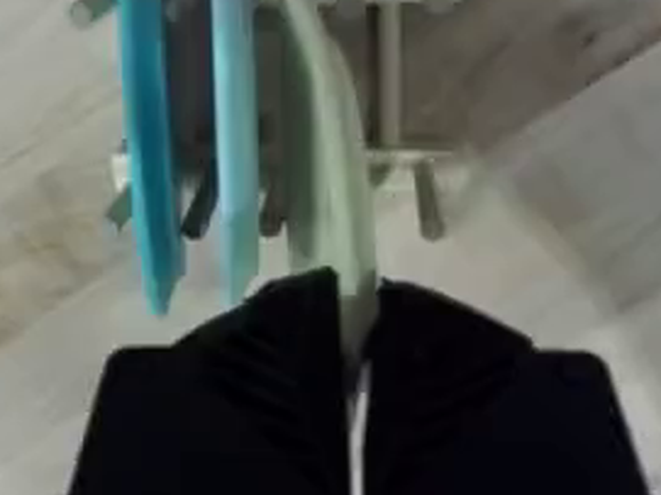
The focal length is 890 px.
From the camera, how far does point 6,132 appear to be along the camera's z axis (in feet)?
1.113

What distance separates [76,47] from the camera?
325mm

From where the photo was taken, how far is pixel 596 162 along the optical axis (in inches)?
13.33

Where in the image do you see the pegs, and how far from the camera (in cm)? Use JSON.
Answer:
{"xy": [389, 52], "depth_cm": 31.5}

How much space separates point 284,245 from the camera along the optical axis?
0.353m

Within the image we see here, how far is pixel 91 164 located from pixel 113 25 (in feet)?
0.179

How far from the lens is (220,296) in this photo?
0.364 meters

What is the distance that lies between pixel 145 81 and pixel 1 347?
18.8 centimetres

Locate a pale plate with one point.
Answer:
(335, 149)

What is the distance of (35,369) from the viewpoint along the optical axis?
38.1 centimetres

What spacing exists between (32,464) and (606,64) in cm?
29.5

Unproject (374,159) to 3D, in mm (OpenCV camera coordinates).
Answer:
(16, -32, 322)

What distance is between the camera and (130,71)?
23.6 centimetres

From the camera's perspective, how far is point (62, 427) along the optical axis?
1.282 feet

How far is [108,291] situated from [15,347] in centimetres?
4.9

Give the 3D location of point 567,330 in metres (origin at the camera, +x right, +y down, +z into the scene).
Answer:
(0.098, 0.034, 0.369)
